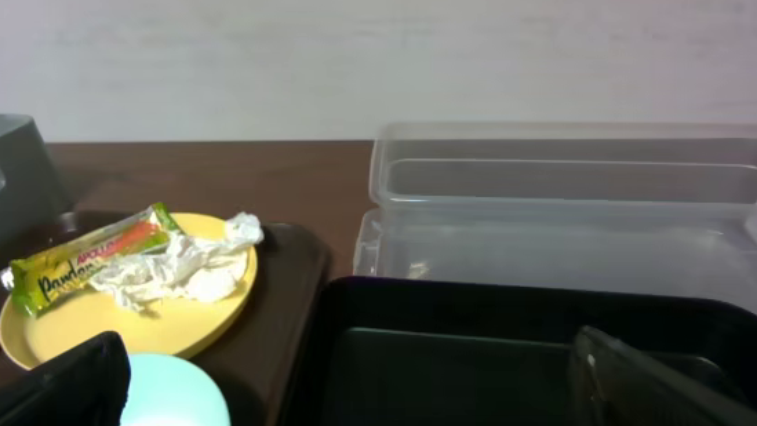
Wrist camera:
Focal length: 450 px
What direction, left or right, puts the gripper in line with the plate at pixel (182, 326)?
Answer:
left
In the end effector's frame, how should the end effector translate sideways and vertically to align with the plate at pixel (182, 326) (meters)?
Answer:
left: 0.114, down: 0.141
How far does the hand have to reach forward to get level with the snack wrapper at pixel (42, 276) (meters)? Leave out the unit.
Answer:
0.215
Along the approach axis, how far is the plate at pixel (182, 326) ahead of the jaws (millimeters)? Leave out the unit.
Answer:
184
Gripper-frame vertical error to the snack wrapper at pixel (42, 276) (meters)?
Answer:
down: 0.120
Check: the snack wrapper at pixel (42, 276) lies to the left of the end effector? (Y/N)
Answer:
Y
